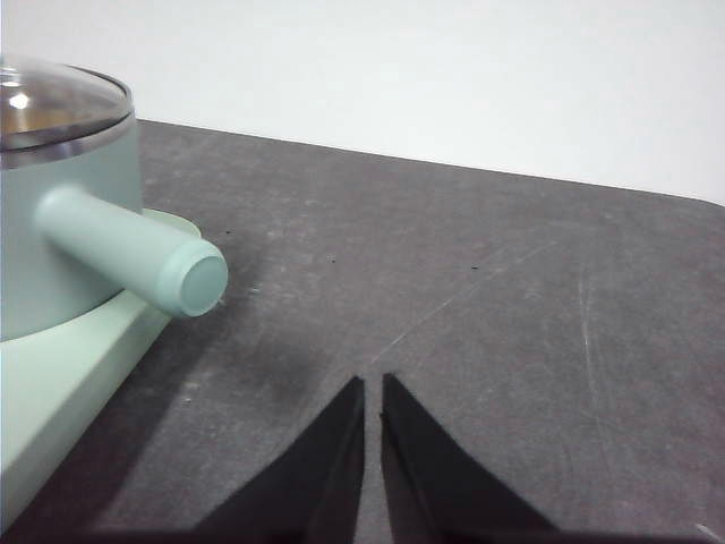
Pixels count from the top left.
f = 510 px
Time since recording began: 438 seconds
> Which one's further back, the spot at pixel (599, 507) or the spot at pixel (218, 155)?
the spot at pixel (218, 155)
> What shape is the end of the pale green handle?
Round
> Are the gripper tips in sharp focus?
No, they're blurry
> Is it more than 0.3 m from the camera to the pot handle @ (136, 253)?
no
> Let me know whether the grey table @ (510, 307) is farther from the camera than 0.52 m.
no
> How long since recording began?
438 seconds
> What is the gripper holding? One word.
Nothing
